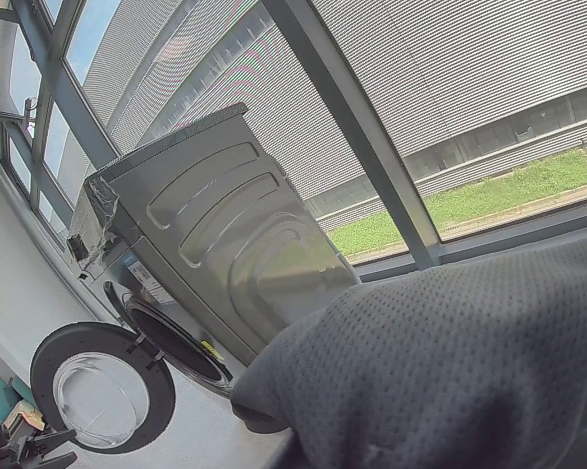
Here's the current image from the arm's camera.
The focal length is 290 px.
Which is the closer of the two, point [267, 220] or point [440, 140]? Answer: point [267, 220]
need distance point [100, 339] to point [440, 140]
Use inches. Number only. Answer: 48.1
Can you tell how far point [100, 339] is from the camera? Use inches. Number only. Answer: 30.3
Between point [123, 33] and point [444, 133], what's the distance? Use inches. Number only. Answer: 60.8
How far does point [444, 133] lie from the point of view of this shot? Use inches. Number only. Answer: 32.6
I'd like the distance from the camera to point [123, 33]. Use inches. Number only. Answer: 46.5
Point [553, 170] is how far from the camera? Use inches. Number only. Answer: 27.7
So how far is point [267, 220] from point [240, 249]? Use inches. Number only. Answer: 4.0
